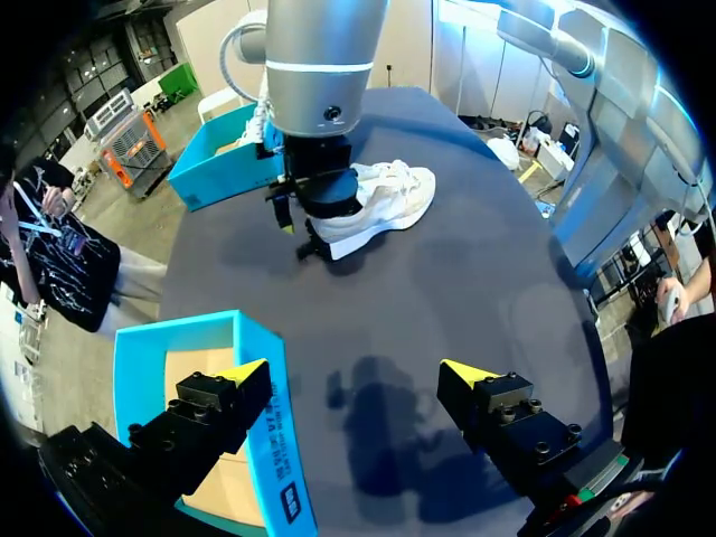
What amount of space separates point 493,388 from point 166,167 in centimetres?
378.8

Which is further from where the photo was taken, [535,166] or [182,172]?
[535,166]

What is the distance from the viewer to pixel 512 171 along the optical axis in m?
1.65

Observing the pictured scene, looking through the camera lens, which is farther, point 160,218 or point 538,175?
point 160,218

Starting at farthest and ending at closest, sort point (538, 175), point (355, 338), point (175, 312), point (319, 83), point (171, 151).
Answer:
point (171, 151) > point (538, 175) > point (175, 312) > point (355, 338) > point (319, 83)

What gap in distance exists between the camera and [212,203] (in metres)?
0.56

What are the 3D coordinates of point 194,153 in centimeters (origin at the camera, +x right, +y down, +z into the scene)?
(-52.8, -39.2, 56.4)

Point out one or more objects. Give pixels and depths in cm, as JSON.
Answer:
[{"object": "shoe", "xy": [386, 196], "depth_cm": 37.7}]

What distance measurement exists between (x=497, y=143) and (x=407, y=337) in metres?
1.99

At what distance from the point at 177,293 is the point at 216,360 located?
0.22 m

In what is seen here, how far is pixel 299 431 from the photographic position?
299 mm

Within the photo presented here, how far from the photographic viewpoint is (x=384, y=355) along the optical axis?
349 mm

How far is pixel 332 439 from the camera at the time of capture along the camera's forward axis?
29.2cm

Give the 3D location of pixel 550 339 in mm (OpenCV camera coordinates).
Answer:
(367, 123, 320)

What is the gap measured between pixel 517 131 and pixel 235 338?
3.13m

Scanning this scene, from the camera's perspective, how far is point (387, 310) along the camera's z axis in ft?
1.26

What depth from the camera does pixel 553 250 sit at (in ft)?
1.33

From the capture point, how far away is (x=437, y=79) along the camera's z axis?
1.59m
